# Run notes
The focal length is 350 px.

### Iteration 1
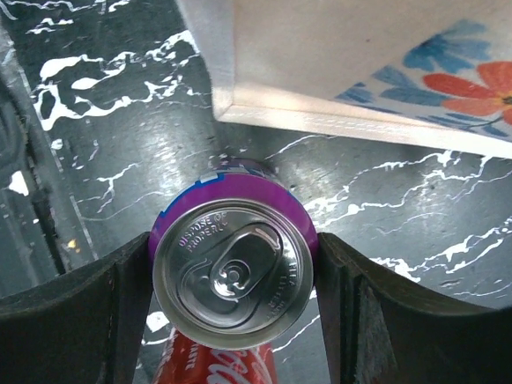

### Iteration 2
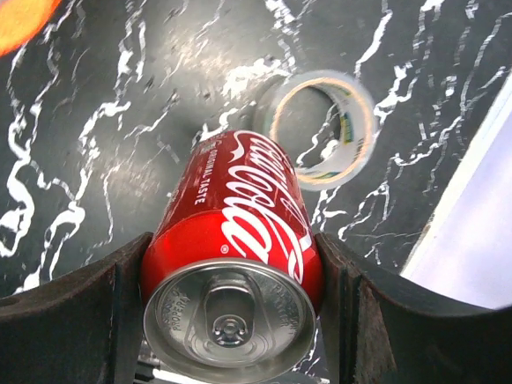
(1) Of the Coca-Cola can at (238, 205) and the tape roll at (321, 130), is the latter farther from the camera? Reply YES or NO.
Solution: YES
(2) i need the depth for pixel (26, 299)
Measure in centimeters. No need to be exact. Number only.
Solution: 7
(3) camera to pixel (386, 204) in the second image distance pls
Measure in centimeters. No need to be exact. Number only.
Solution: 36
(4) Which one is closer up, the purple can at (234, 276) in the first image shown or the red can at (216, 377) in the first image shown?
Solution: purple can
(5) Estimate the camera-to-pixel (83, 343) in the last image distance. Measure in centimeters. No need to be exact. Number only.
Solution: 7
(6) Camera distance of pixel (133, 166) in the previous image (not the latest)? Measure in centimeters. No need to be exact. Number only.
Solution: 22
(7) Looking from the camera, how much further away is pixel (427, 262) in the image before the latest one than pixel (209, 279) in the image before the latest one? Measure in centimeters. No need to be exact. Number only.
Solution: 12
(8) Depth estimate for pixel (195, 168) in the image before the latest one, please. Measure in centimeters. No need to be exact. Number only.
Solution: 23
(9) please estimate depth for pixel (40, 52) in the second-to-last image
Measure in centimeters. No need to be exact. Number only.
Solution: 21
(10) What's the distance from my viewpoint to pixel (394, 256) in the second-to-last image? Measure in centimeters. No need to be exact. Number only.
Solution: 24
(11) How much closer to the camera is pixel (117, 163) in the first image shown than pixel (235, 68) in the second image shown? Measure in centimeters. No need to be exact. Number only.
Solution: 7
